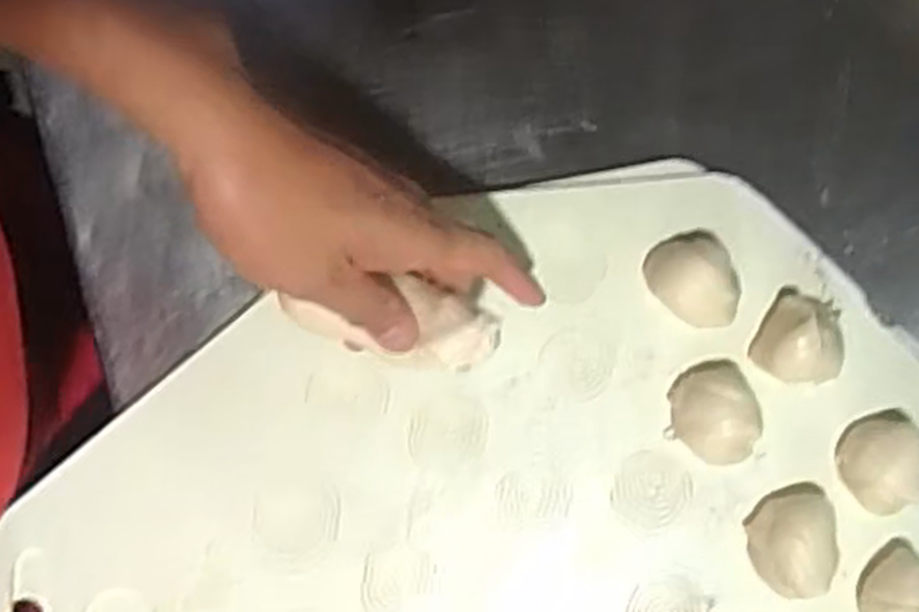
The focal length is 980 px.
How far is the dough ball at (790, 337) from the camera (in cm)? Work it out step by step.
Endpoints: (748, 350), (844, 350)
Physical span ≈ 5.1 cm
Apparent span = 844 − 748 = 96 px
Depth = focal length × physical span / apparent span = 980 × 5.1 / 96 = 52.1 cm
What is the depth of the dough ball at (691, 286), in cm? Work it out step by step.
Endpoints: (697, 230), (697, 329)
Physical span ≈ 5.3 cm
Apparent span = 329 − 230 = 99 px
Depth = focal length × physical span / apparent span = 980 × 5.3 / 99 = 52.5 cm
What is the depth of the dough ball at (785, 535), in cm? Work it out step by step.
Endpoints: (793, 485), (793, 600)
Physical span ≈ 5.9 cm
Apparent span = 600 − 485 = 115 px
Depth = focal length × physical span / apparent span = 980 × 5.9 / 115 = 50.3 cm
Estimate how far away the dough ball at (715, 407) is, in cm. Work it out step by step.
Endpoints: (715, 360), (716, 466)
Physical span ≈ 5.6 cm
Apparent span = √((716 − 715)² + (466 − 360)²) = 106 px
Depth = focal length × physical span / apparent span = 980 × 5.6 / 106 = 51.8 cm
